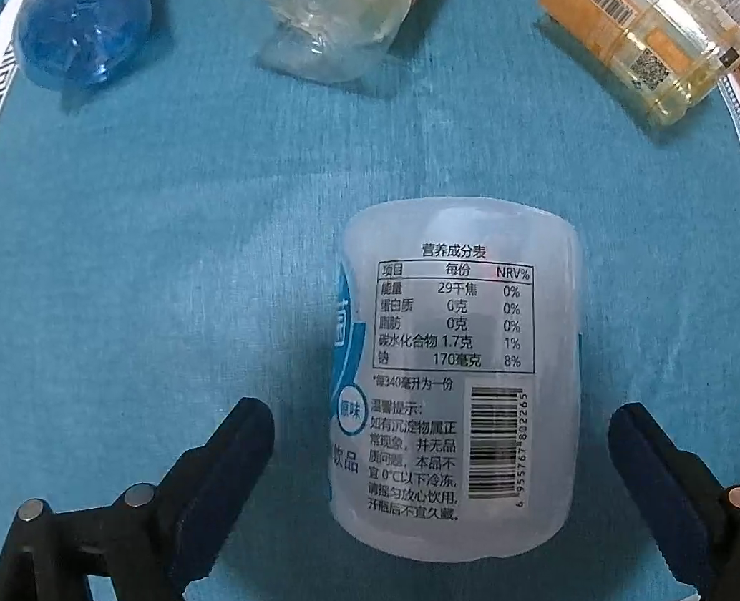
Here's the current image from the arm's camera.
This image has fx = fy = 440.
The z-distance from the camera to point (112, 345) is 14 centimeters.
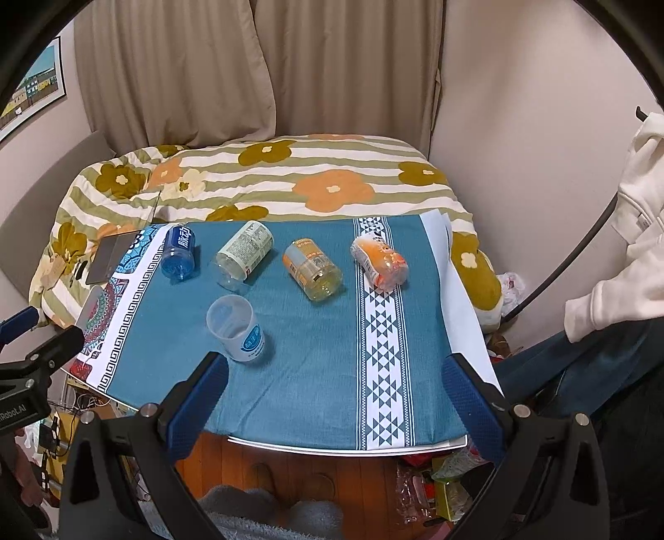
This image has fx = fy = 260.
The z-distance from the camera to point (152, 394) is 28 centimeters.
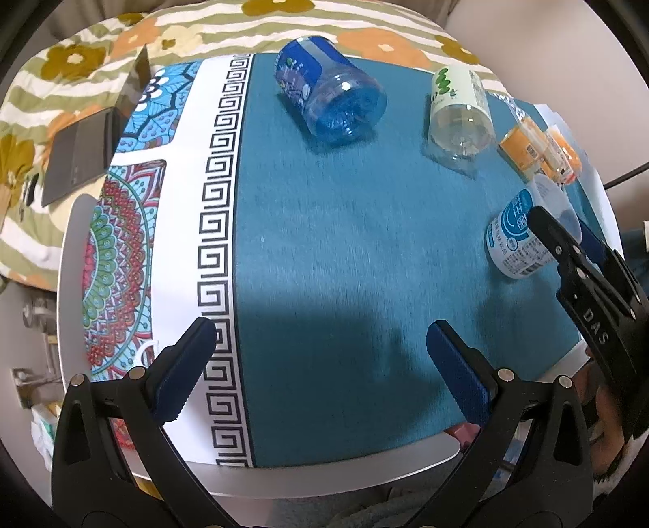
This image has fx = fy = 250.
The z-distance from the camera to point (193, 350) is 8 centimeters.
